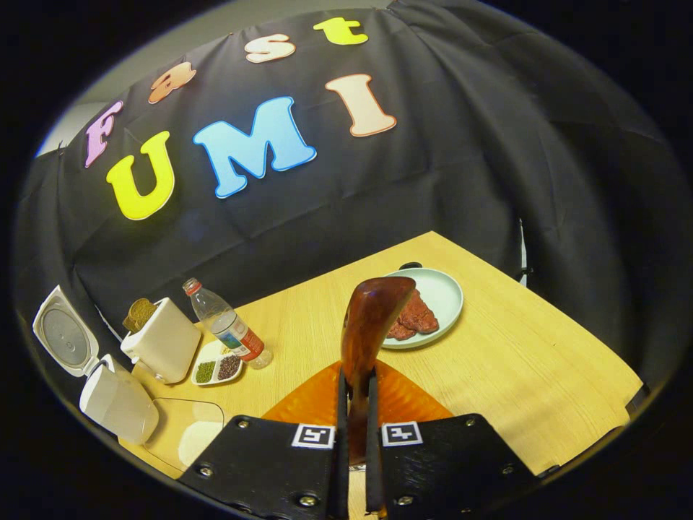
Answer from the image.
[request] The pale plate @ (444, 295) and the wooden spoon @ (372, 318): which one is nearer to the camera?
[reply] the wooden spoon
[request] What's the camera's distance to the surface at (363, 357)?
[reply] 10.1 cm
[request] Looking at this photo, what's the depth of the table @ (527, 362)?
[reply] 19.9 cm
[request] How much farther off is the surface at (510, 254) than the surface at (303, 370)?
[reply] 31.5 cm
